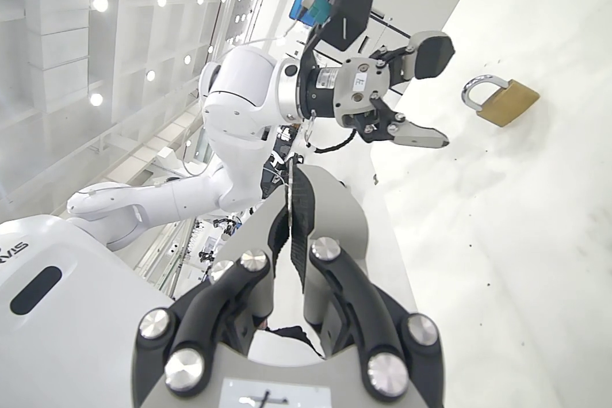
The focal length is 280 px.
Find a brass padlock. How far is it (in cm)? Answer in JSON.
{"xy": [513, 97], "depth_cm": 25.1}
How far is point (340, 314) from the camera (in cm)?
7.4
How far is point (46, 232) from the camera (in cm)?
36.9
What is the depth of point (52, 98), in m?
3.41
